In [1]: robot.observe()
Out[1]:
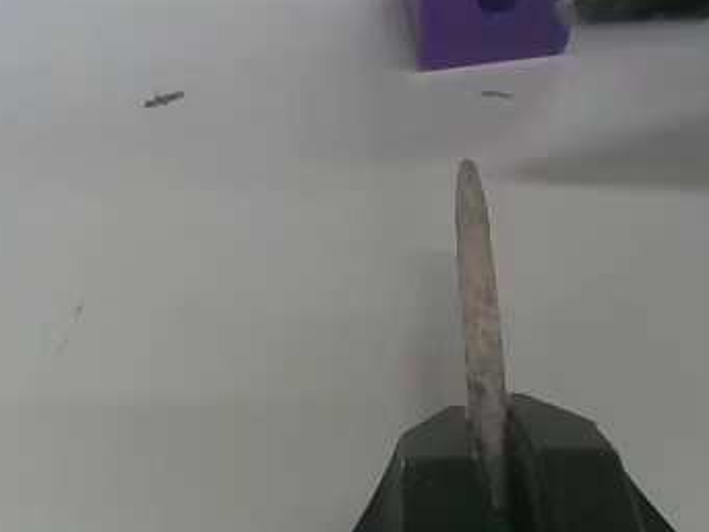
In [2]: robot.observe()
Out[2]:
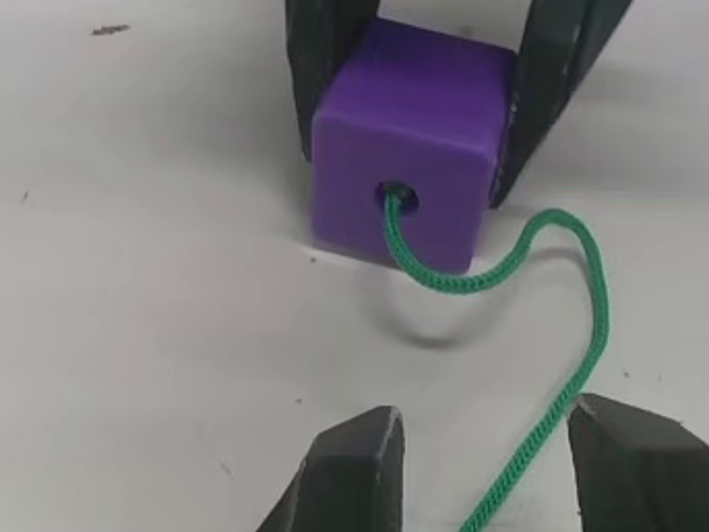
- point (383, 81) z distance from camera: 144 mm
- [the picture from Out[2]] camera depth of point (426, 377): 147 mm
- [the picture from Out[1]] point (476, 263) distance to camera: 113 mm
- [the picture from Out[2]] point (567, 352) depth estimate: 150 mm
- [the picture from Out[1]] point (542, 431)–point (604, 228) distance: 59 mm
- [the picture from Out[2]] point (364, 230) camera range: 155 mm
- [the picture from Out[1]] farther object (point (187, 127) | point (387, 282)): point (187, 127)
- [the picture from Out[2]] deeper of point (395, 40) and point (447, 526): point (395, 40)
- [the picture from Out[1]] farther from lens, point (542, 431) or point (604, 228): point (604, 228)
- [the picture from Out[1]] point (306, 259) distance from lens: 133 mm
